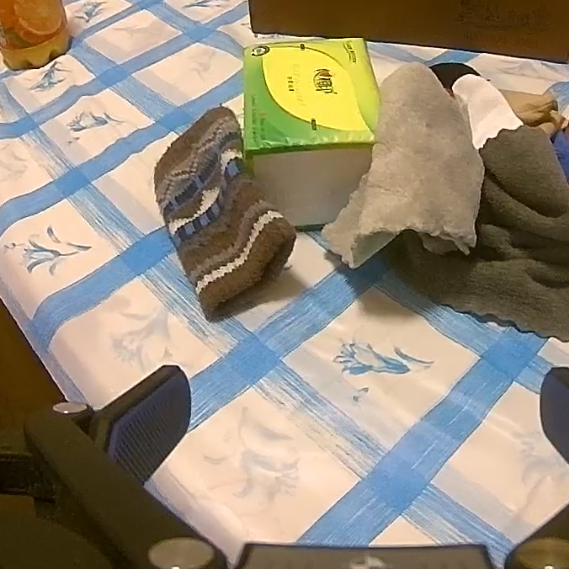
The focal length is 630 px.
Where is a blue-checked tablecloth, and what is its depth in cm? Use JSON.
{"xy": [350, 364], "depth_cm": 37.6}
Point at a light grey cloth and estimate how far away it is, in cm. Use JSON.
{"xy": [426, 162], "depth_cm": 37.3}
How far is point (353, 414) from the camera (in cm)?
35.2
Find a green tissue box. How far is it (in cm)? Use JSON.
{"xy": [312, 128], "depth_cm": 40.5}
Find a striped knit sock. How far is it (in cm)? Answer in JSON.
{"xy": [220, 229], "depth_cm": 41.2}
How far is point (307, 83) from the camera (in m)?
0.44
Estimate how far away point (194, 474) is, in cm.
32.2
